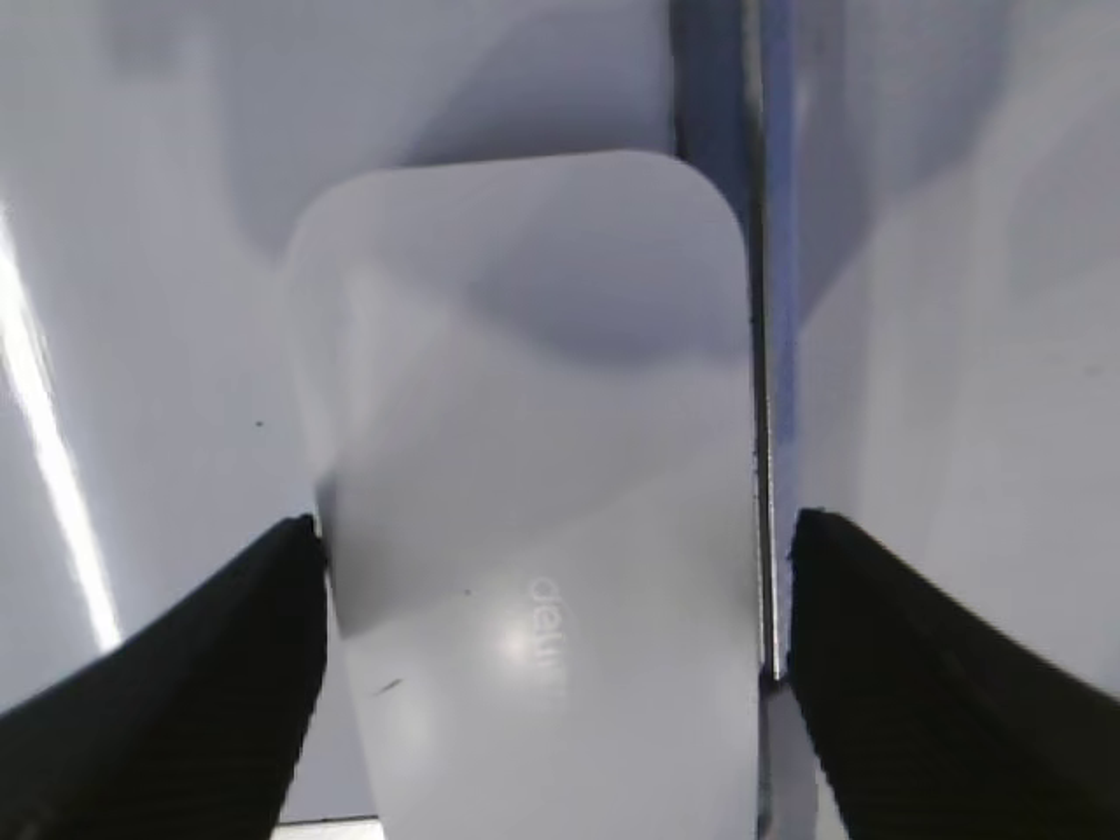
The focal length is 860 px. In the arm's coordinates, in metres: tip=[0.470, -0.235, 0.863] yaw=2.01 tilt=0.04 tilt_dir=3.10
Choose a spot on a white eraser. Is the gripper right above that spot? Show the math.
White eraser: at (534, 473)
Where the gripper would land: (554, 550)
Gap right in the image ≈ -0.003 m
Gap up in the image ≈ 0.012 m
Image right, in the arm's axes = (cos(yaw), sin(yaw)) = (cos(2.01), sin(2.01)) = (-0.425, 0.905)
Image up, in the arm's axes = (-sin(yaw), cos(yaw)) = (-0.905, -0.425)
Move = gap right × image right + gap up × image up = -0.003 × (-0.425, 0.905) + 0.012 × (-0.905, -0.425) = (-0.010, -0.008) m
New position = tip + move = (0.470, -0.235) + (-0.010, -0.008) = (0.460, -0.243) m
Length of the move = √((-0.010)² + (-0.008)²) = 0.013 m
Lined up (within 0.02 m)? 0.013 < 0.02, so yes
